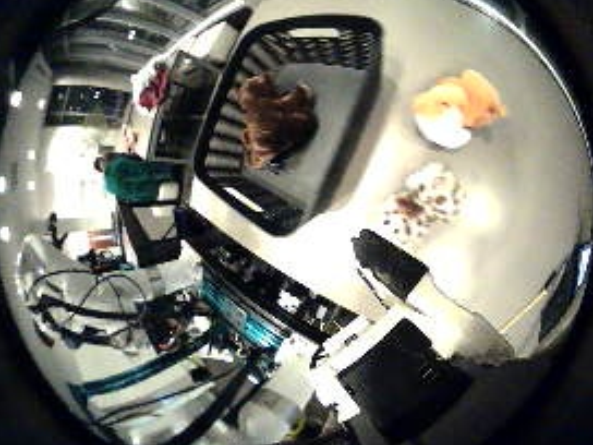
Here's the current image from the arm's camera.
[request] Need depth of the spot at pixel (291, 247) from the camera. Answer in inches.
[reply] About 15.1 in
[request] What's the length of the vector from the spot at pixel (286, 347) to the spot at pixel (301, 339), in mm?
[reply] About 57 mm
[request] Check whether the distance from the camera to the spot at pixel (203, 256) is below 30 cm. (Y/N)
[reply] N
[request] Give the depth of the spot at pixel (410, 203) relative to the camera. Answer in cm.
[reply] About 18.6 cm
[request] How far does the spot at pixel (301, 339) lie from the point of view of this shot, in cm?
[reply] About 33.3 cm
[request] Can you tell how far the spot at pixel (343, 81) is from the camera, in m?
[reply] About 0.261 m
